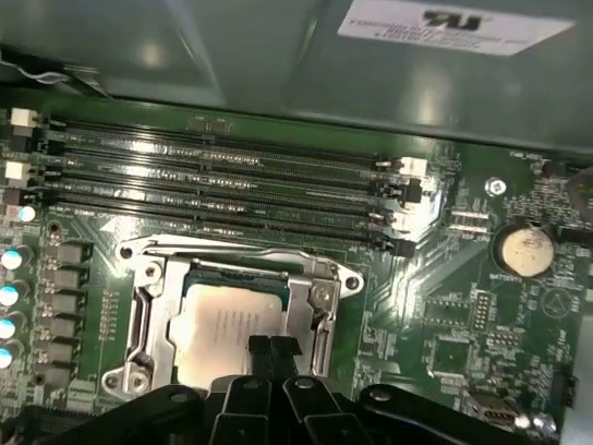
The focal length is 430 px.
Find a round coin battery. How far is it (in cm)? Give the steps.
Location: (525, 247)
Opposite edges: (510, 233), (547, 269)
Apparent span = √((547 − 510)² + (269 − 233)²) = 52 px
Real span ≈ 2.1 cm
Distance = focal length × real span / apparent span = 430 × 2.1 / 52 = 17.4 cm
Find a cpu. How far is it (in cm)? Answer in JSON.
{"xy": [221, 332], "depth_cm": 17.6}
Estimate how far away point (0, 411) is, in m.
0.188
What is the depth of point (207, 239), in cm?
18.0
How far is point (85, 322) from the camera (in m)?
0.185
